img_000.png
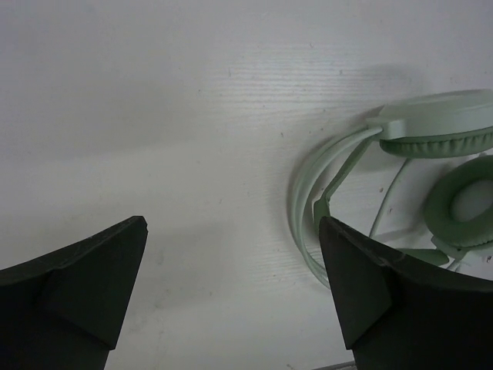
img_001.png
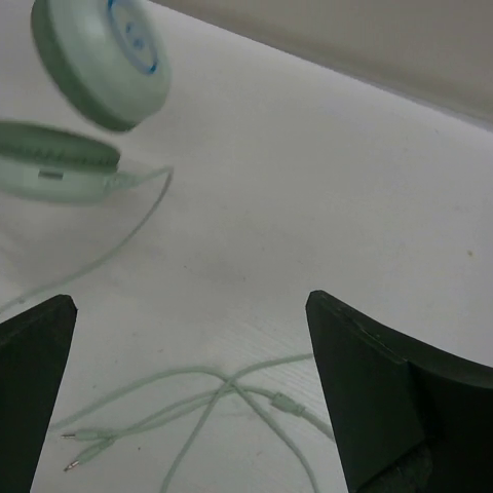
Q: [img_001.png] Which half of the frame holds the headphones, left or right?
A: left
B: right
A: A
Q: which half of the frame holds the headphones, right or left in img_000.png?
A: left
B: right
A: B
